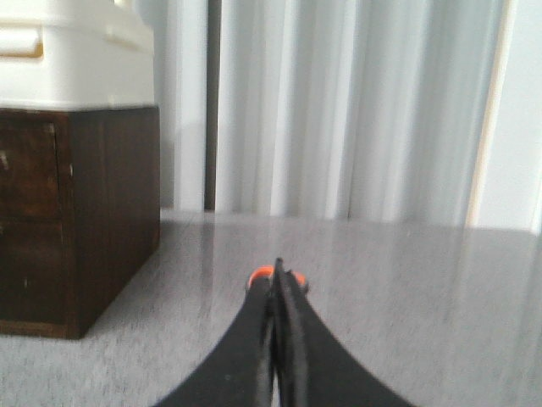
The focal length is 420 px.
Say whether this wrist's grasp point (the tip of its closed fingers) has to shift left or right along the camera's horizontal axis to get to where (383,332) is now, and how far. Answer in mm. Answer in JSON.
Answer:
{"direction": "right", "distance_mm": 118}

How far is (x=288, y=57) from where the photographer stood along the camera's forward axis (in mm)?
745

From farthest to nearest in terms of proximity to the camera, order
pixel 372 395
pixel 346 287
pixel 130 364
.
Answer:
pixel 346 287 > pixel 130 364 > pixel 372 395

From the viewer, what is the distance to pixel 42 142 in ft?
1.15

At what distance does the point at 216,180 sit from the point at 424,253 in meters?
0.40

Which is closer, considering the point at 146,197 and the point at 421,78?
the point at 146,197

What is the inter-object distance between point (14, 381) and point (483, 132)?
799 mm

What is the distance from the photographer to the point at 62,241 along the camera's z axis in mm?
373

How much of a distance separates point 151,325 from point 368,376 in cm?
40.1

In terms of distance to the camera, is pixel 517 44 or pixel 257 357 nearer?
pixel 257 357

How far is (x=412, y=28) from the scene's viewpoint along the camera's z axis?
743mm

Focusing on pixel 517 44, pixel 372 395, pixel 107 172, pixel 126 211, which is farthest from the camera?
pixel 517 44

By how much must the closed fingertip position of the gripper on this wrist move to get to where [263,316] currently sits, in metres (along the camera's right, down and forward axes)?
(-0.004, -0.006, -0.027)

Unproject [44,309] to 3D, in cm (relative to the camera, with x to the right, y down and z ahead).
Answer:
(-20.7, 10.6, 38.9)

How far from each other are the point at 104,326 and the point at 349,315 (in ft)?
0.85

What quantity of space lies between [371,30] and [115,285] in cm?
60.3

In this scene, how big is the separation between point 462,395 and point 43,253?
38.3 cm

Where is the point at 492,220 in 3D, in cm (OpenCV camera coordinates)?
(43.1, 5.1, 80.9)

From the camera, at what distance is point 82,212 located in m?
0.39

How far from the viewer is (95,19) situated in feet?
1.24

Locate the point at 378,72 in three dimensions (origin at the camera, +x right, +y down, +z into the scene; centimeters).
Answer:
(20.3, -22.2, 77.0)

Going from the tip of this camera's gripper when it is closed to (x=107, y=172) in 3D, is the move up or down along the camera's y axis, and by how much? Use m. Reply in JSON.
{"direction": "up", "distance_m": 0.054}

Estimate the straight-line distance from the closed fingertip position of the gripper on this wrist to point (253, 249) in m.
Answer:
0.54

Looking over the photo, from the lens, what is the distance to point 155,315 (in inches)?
17.70

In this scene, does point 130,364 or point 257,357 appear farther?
point 130,364

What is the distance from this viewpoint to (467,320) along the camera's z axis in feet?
1.56

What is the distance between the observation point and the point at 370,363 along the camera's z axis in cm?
38.9
